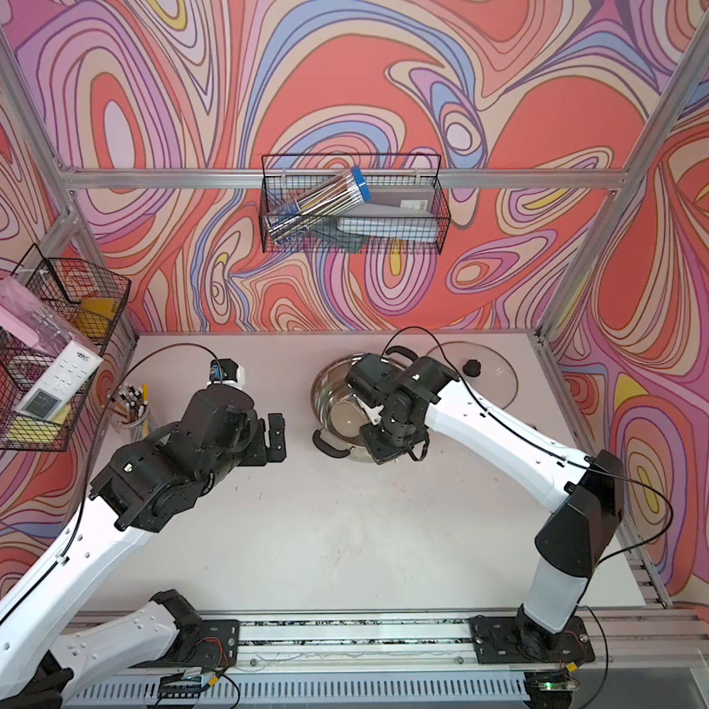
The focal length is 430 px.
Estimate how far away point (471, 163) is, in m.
0.915
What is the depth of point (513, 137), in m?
0.876
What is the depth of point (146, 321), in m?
1.231
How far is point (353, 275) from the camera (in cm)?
113.5
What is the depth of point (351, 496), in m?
0.923
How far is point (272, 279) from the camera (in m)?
1.132
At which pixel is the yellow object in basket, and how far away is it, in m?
(93, 318), 0.795 m
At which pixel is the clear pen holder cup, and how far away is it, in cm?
(127, 403), 86.1 cm
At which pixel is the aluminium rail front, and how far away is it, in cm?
(661, 638), 77.2 cm
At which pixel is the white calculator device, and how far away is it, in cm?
(57, 385), 69.8 cm
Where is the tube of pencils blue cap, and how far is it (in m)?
(327, 201), 0.800 m
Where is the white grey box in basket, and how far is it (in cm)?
(389, 211), 90.1 cm
